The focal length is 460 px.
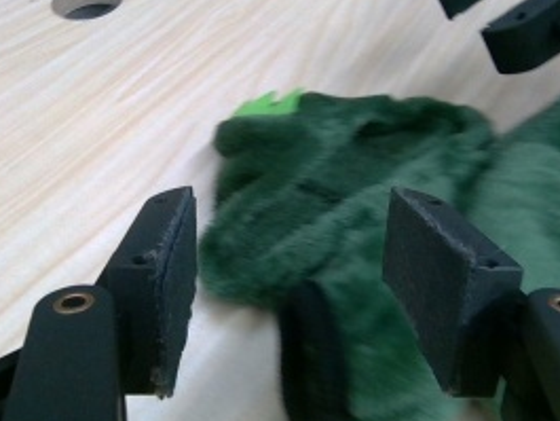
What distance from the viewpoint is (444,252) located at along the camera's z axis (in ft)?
0.267

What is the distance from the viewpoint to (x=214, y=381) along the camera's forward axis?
0.566ft

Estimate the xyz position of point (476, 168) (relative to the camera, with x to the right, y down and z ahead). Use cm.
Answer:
(8.0, -1.7, 19.1)

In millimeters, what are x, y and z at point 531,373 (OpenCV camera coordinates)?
(36, 23, 69)

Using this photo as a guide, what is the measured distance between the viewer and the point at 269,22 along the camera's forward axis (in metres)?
0.302

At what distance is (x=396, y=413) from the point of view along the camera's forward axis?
0.448 ft

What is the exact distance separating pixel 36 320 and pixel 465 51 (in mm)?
300

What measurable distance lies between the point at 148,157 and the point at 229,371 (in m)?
0.115

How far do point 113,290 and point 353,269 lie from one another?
0.293ft

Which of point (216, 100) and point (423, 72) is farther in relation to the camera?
point (423, 72)

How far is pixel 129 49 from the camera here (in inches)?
11.05

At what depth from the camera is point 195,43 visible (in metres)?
0.287

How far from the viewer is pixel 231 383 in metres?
0.173

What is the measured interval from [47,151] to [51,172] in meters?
0.015

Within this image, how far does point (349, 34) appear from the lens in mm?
298

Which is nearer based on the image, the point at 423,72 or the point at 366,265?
the point at 366,265

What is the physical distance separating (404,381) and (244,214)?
0.081 metres

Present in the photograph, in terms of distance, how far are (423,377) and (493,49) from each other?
0.111 meters

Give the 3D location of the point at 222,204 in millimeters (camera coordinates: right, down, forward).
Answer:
(-23, -3, 186)

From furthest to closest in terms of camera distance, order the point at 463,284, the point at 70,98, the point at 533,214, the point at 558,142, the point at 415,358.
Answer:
the point at 70,98 → the point at 558,142 → the point at 533,214 → the point at 415,358 → the point at 463,284

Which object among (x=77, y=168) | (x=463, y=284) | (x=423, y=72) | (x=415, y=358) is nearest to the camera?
(x=463, y=284)

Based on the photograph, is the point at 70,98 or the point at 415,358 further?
the point at 70,98

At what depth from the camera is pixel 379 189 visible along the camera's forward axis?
18.5 cm
